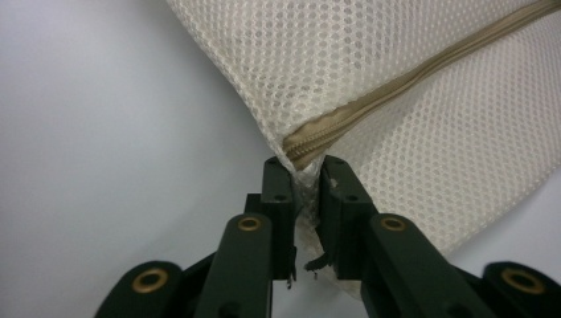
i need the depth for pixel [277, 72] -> 10.8cm
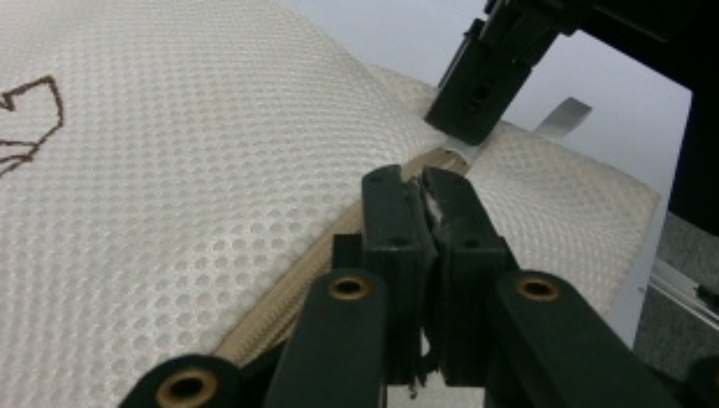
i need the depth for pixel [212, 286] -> 13.3cm
